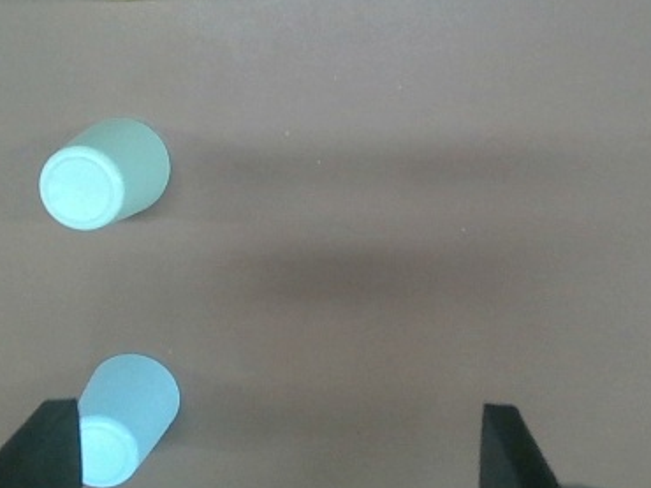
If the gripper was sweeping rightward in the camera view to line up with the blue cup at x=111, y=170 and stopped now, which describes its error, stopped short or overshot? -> overshot
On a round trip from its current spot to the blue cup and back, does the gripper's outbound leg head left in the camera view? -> yes
